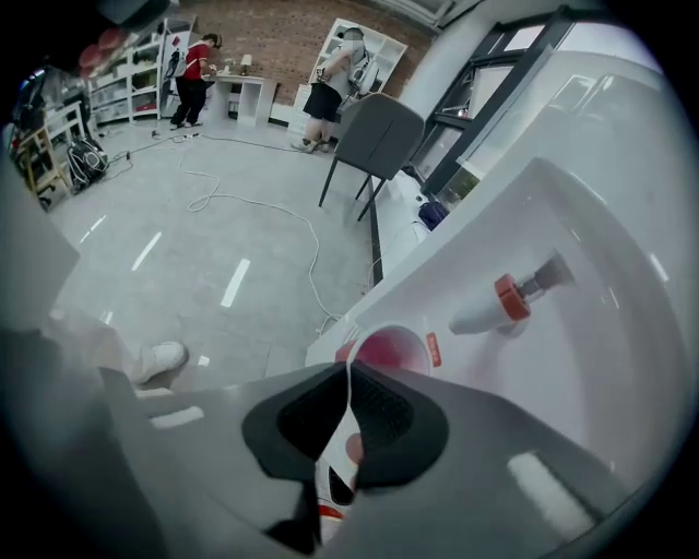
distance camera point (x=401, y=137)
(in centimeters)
Depth: 66.0 centimeters.
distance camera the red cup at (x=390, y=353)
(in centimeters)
Depth: 13.4 centimeters.
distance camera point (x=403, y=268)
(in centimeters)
Depth: 17.7 centimeters.
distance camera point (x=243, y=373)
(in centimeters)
Depth: 49.2 centimeters.
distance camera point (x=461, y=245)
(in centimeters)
Depth: 11.7 centimeters.
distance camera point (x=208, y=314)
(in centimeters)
Depth: 53.5 centimeters.
